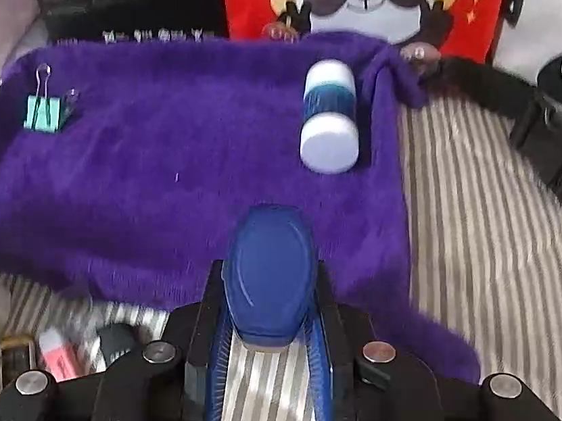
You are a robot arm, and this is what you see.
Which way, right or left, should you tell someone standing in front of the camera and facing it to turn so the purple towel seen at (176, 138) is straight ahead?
Right.
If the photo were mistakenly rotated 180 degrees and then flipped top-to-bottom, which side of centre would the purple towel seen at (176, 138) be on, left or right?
Right.
